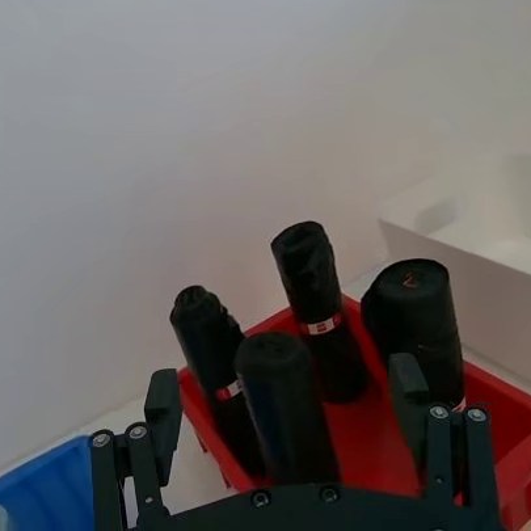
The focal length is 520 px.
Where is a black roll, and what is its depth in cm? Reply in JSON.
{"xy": [274, 366], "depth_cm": 26.3}
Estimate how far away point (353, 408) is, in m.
0.44
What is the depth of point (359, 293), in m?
0.60
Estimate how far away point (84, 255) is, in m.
0.47
